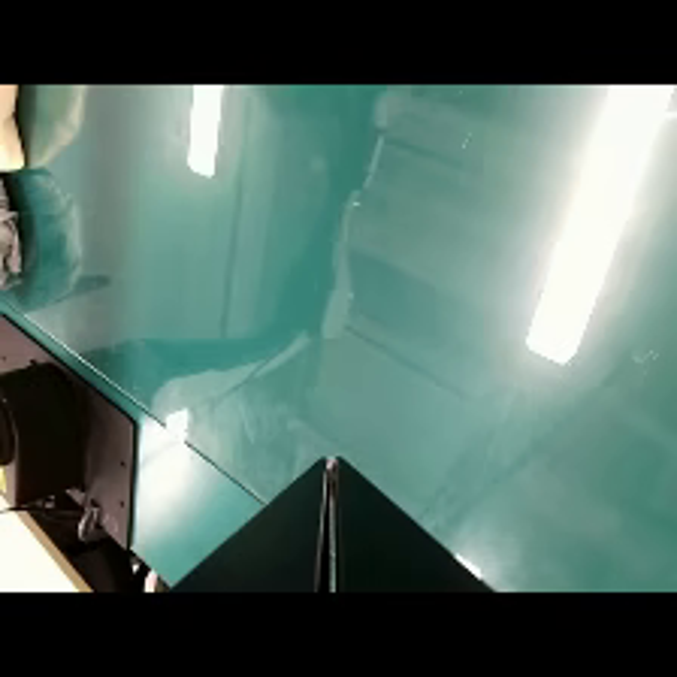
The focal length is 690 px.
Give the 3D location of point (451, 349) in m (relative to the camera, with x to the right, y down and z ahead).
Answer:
(0.094, -0.016, 0.413)

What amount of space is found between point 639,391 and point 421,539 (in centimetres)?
27.2

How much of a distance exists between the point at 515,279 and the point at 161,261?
12.35 inches

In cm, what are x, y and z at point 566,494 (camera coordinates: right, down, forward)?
(15.3, 6.6, 39.0)

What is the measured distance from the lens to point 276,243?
19.10 inches

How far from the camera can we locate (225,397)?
1.894 ft

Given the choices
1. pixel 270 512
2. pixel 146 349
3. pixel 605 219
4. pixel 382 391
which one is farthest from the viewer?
pixel 146 349

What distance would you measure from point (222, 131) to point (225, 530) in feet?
1.14

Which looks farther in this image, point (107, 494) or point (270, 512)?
point (107, 494)

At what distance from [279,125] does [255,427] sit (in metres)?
0.23

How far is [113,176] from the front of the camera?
1.943 ft

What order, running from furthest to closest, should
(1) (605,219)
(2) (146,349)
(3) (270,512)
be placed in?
(2) (146,349), (1) (605,219), (3) (270,512)

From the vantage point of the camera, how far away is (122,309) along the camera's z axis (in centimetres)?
64.4

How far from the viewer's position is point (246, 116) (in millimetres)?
471

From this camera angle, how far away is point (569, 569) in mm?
403

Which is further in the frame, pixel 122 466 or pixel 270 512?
pixel 122 466

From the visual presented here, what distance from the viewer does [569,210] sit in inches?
13.54

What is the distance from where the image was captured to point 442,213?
0.39m

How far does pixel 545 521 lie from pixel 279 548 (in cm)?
32.8

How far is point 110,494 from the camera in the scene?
2.501 ft

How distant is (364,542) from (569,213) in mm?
279

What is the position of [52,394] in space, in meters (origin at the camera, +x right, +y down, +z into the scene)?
(-0.256, 0.019, 0.736)
